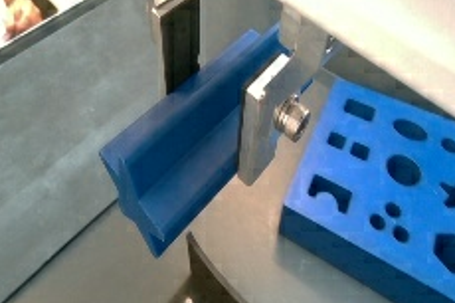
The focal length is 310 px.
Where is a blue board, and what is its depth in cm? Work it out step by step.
Position in the image: (372, 193)
Opposite edges: (365, 281), (436, 116)
Size in pixels = sqrt((436 - 365)^2 + (281 - 116)^2) = 180 px
Real size ≈ 23.3 cm
Depth = focal length * real size / size in pixels = 310 * 23.3 / 180 = 40.1 cm
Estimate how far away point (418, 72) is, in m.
0.061
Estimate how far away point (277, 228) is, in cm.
43.3
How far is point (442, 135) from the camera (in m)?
0.435
